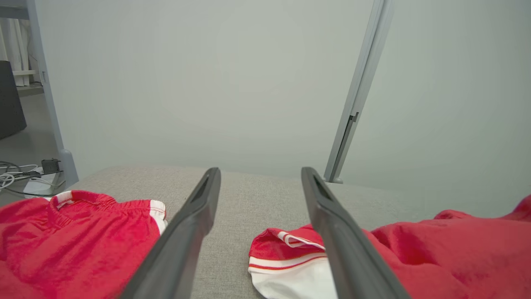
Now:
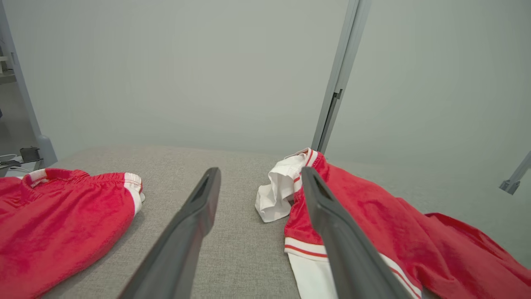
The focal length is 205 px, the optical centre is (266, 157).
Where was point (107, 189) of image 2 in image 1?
[133, 217]
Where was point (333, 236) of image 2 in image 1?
on the gripper
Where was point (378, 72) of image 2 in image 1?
[395, 97]
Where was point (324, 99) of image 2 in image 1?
[339, 122]
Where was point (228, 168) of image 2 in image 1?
[247, 193]
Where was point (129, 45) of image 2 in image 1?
[153, 68]
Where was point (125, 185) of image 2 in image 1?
[151, 213]
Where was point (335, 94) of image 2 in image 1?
[351, 116]
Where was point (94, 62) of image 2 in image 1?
[120, 83]
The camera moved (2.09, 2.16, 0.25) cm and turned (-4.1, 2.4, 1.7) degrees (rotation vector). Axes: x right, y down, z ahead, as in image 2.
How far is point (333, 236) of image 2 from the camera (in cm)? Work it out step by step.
Same point in image 1: it moves with the camera, so can't triangulate
Depth ≈ 7.0 cm
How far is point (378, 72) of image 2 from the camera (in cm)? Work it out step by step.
Same point in image 1: (395, 97)
Lens distortion: small
Corrected for the turn = (395, 97) rotated by (4.1, -2.4, -1.7) degrees = (384, 79)
Shift in y = 79 - 72 = 7 px, too small to triangulate
Depth ≈ 69.3 cm
